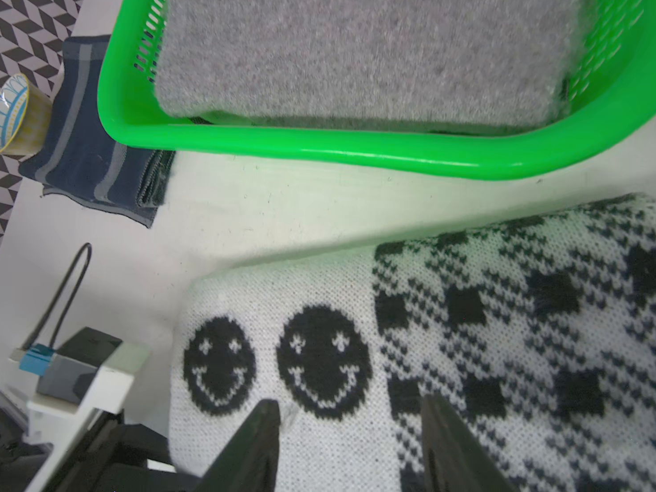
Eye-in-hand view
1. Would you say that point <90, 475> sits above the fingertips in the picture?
no
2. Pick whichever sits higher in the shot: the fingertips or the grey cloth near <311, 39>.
the grey cloth near <311, 39>
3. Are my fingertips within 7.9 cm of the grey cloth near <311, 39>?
no
